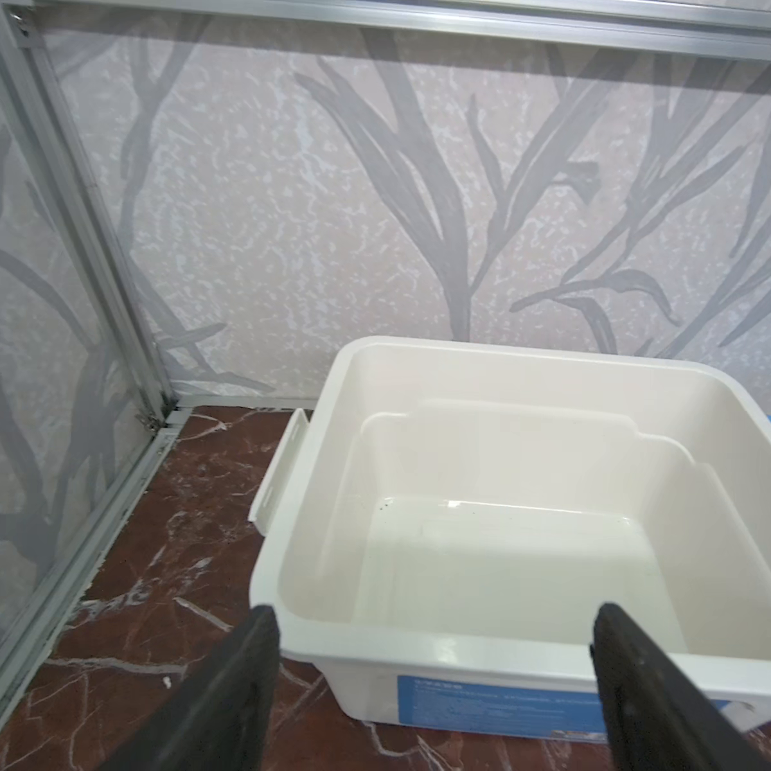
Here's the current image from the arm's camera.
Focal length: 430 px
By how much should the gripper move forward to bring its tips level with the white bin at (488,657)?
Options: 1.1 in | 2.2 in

2.2 in

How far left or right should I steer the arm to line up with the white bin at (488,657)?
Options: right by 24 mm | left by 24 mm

right by 24 mm

